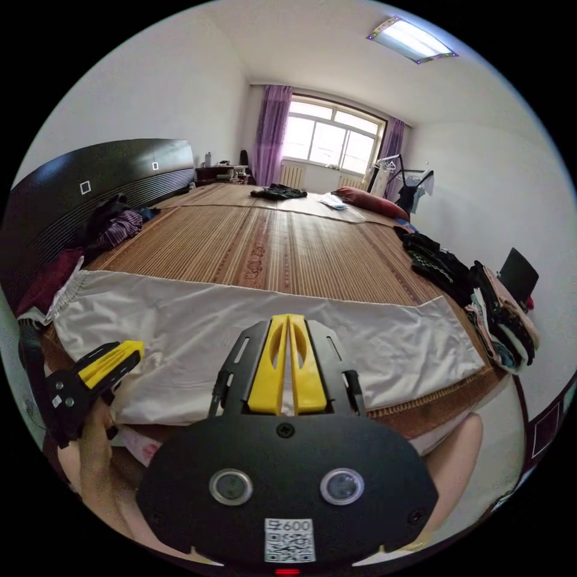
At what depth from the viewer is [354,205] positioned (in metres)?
2.414

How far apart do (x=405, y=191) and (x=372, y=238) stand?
4533 mm

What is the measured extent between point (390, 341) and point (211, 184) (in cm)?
409.5

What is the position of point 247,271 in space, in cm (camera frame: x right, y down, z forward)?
(-19.9, -13.9, 90.0)

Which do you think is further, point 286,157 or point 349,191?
point 286,157

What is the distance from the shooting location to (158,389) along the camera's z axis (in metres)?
0.380

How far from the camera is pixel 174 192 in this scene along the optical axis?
245.9 cm

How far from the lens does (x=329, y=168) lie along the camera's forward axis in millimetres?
6048

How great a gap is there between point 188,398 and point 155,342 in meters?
0.239

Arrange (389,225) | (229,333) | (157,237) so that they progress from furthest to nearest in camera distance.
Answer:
(389,225) → (157,237) → (229,333)

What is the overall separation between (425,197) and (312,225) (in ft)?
20.144

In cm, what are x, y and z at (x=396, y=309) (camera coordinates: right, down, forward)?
(60.6, 6.8, 80.7)

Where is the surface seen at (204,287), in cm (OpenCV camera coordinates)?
(-33.9, -4.0, 67.4)

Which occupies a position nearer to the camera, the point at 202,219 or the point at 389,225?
the point at 202,219

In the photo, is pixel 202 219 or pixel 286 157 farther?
pixel 286 157

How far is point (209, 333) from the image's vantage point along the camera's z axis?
0.557m

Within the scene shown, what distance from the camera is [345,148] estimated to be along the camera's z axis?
17.814 feet

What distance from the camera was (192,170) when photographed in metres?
2.833

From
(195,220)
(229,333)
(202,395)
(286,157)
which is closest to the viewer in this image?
(202,395)

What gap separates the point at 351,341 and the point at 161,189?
3.432 meters

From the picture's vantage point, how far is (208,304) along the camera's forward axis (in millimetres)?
635

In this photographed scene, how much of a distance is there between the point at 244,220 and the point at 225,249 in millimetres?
539

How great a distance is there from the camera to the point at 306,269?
3.249 ft
